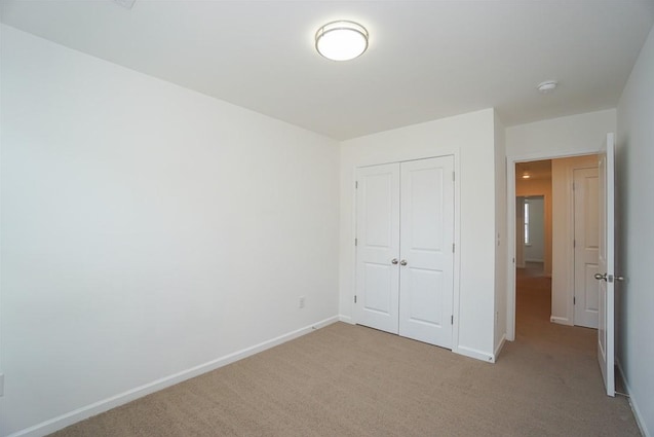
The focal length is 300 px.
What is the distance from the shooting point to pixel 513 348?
125 inches

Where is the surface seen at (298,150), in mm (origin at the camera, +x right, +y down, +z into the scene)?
(-344, -810, 3534)

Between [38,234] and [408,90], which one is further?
[408,90]

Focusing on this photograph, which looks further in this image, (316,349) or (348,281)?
(348,281)

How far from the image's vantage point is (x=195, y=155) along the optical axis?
2588mm

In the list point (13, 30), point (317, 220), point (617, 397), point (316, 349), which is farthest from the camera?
point (317, 220)

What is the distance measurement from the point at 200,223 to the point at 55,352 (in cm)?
125

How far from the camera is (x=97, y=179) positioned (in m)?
2.06

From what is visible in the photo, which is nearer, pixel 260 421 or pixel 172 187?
pixel 260 421

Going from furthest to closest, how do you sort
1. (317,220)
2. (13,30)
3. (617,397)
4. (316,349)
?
(317,220), (316,349), (617,397), (13,30)

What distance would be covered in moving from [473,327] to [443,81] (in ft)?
7.69

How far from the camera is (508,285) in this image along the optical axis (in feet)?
11.3

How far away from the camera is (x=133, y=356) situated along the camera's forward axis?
2.23m

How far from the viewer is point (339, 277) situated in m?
4.13

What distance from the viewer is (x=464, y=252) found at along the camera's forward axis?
3066 millimetres

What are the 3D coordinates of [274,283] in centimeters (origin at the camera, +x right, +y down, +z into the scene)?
(-58, 71, 325)

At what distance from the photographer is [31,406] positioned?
1.80 m

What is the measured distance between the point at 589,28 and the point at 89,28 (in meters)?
2.92

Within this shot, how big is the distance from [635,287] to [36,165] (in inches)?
161

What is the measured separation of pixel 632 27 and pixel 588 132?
5.44 ft

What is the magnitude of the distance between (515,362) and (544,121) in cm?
255

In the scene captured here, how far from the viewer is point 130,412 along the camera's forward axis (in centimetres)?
207

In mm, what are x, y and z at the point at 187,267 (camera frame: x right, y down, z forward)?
(-1195, 421, 2531)
